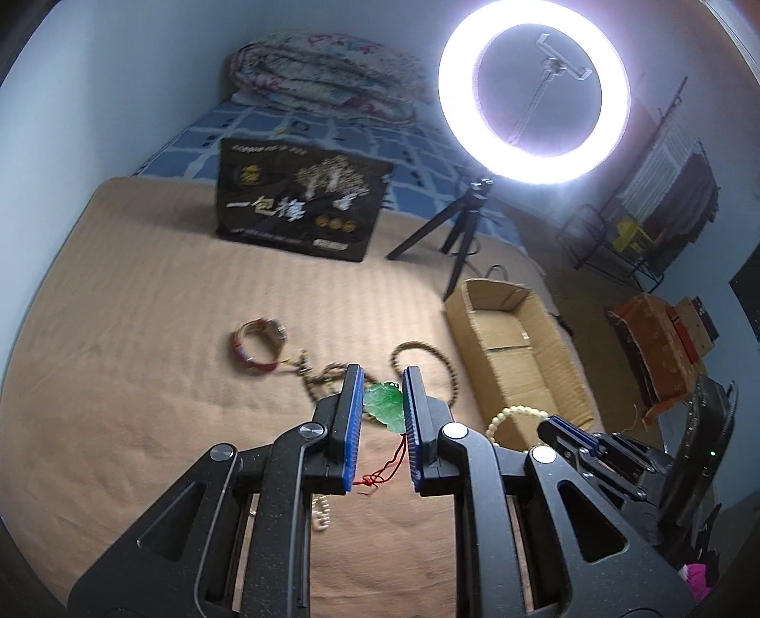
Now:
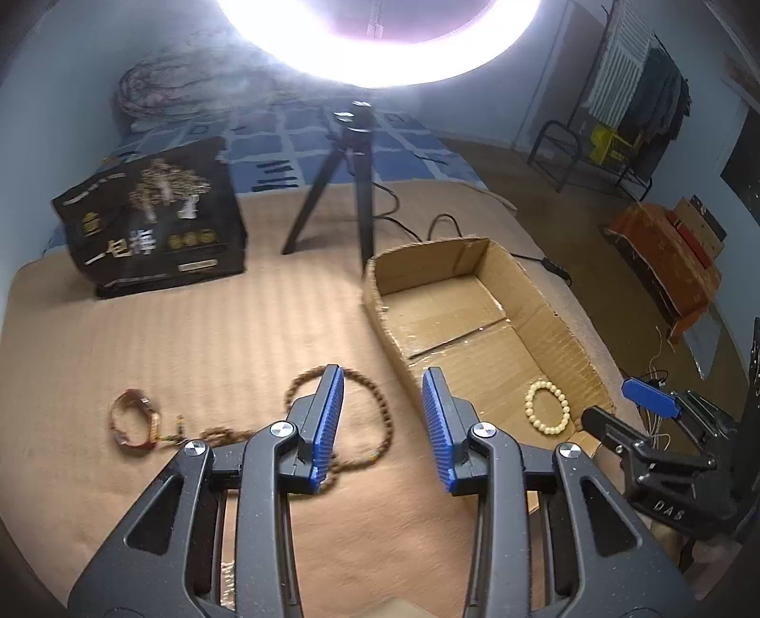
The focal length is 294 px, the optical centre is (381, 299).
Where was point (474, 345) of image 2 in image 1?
[508, 356]
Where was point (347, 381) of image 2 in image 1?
[431, 355]
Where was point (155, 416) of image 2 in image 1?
[285, 344]
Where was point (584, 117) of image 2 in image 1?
[616, 206]
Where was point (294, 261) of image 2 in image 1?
[397, 267]
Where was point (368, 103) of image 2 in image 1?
[492, 182]
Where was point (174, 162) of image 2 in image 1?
[352, 165]
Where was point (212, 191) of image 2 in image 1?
[368, 197]
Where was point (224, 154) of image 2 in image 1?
[388, 176]
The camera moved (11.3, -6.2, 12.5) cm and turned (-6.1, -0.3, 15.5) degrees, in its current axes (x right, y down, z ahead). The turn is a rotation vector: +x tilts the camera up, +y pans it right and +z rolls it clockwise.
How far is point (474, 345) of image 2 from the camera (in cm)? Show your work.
Match in image 1: (508, 356)
Lens distortion: too large to triangulate
Estimated depth ≈ 30.3 cm
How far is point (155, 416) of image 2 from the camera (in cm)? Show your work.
Match in image 1: (285, 344)
Lens distortion: too large to triangulate
Estimated depth ≈ 19.1 cm
